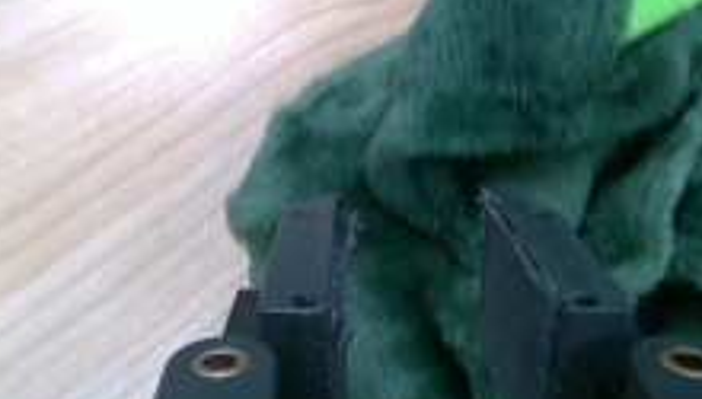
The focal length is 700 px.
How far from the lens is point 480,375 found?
0.143 metres

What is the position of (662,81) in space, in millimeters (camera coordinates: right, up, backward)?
(64, 24, -144)

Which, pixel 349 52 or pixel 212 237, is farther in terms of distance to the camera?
pixel 349 52

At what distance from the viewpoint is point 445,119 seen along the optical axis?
0.138 meters

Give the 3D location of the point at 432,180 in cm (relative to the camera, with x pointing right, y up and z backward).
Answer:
(1.6, 0.4, -13.7)

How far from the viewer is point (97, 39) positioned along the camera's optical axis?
24.2 centimetres

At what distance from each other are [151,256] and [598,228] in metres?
0.120

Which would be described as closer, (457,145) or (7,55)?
(457,145)

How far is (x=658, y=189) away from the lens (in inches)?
5.79

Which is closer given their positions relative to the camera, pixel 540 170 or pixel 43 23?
pixel 540 170

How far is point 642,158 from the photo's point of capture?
0.501 feet

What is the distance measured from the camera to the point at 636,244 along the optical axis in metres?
0.141

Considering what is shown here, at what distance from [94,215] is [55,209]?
0.012 metres

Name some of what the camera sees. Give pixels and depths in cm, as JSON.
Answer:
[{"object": "cloth", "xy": [563, 135], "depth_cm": 13.9}]

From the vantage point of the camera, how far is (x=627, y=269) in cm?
13.9

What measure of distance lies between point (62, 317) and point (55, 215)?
1.31 inches

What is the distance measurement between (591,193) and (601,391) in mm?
86

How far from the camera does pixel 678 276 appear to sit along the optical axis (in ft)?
0.509
